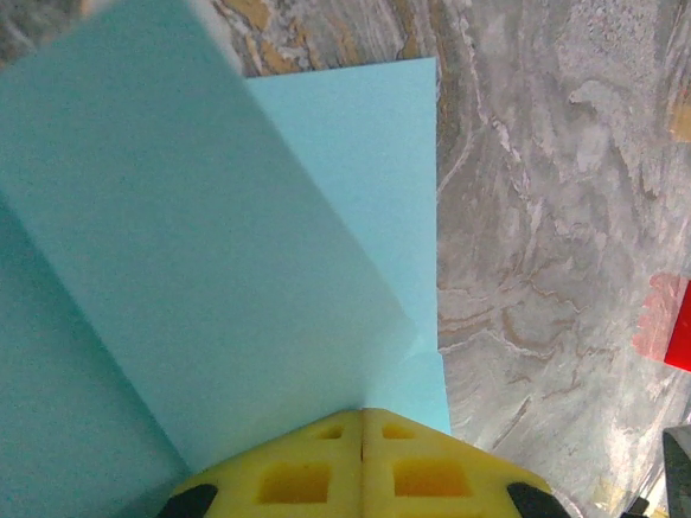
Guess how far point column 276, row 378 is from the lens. 7.5 centimetres
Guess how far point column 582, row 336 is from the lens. 18.3 centimetres
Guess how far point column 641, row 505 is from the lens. 44.0 centimetres
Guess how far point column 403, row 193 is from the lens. 8.6 centimetres
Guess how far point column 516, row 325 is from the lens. 13.7 centimetres
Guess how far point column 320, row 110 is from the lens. 6.8 centimetres
